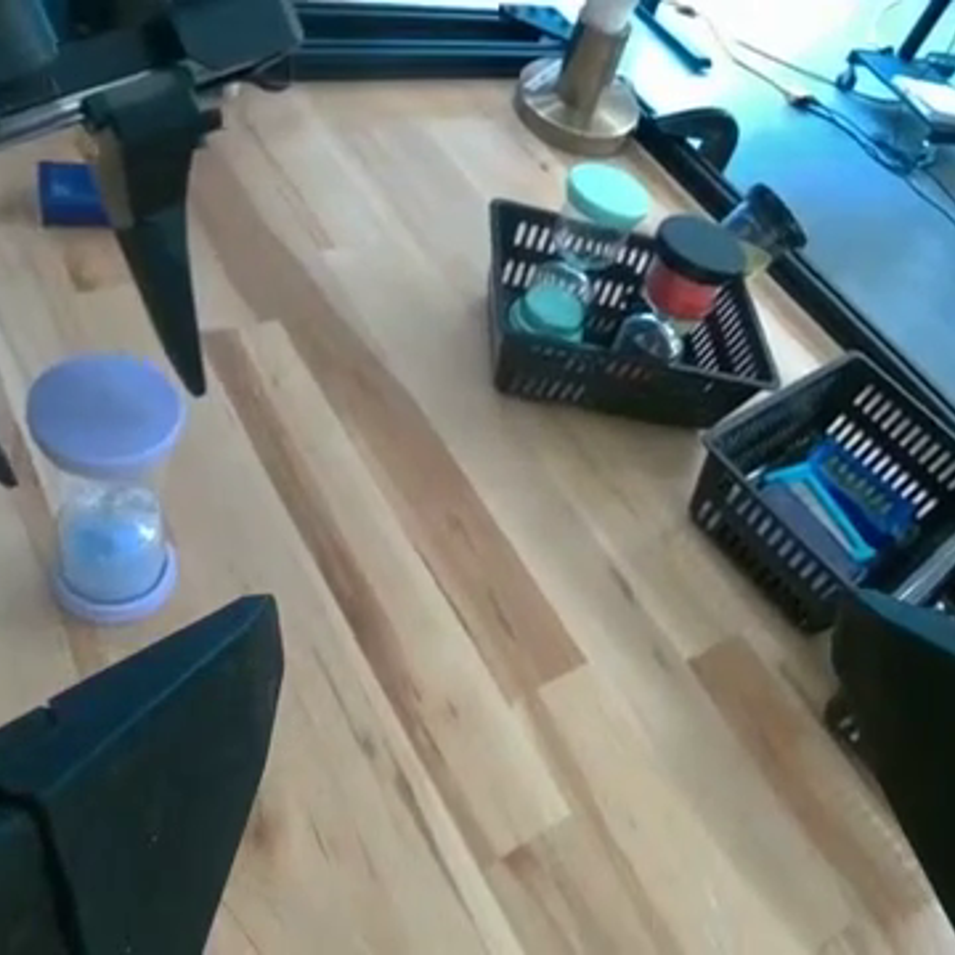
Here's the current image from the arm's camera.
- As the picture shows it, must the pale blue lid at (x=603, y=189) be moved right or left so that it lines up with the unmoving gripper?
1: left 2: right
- 1
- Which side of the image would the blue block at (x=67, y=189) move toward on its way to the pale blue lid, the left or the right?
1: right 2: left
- 1
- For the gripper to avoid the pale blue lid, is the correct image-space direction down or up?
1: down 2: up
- 1
